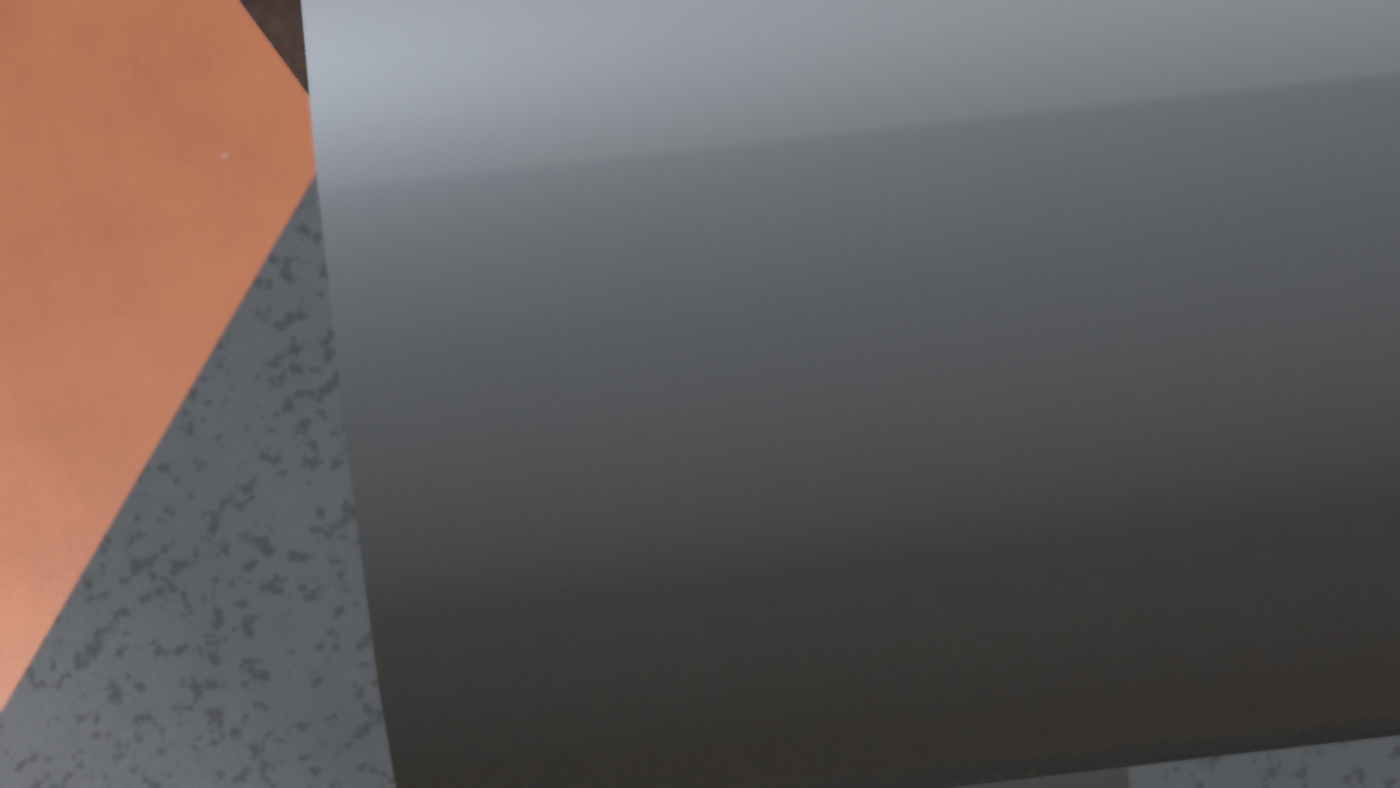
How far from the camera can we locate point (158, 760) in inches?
31.82

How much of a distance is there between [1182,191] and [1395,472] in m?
0.03

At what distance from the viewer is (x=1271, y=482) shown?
33.1 cm

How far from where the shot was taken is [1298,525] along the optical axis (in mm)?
333

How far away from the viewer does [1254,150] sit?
1.067 ft

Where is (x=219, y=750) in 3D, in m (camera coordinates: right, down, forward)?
(-0.099, 0.073, 0.809)

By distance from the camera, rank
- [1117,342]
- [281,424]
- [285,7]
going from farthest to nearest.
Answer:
[281,424] → [285,7] → [1117,342]

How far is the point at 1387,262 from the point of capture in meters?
0.33

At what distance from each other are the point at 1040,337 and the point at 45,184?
22.44 inches

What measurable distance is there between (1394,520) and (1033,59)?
0.05 m

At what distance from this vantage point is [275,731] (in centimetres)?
81.1

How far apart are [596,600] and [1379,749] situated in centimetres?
50.3

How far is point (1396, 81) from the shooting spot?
326mm

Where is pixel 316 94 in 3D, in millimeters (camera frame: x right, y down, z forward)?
(-32, -25, 325)

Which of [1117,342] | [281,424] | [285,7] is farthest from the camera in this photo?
[281,424]

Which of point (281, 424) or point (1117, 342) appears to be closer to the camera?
point (1117, 342)

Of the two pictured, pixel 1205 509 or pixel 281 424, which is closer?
pixel 1205 509

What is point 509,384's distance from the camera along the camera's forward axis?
322 millimetres

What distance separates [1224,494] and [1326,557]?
0.037 ft

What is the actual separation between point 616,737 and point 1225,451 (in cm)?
5.8

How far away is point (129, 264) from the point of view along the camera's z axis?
858 millimetres

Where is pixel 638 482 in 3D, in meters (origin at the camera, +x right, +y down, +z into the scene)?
(-0.005, 0.007, 0.325)
